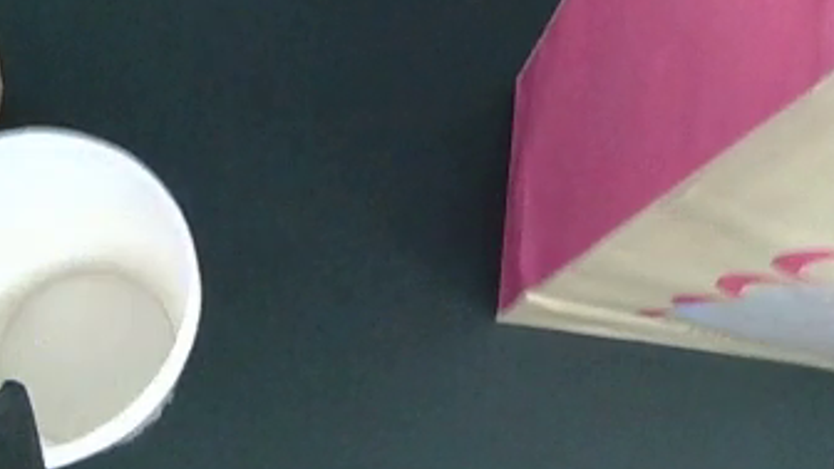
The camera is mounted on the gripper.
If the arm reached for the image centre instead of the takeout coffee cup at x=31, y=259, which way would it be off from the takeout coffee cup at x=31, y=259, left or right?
right

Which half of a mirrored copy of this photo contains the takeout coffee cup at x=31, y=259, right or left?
right

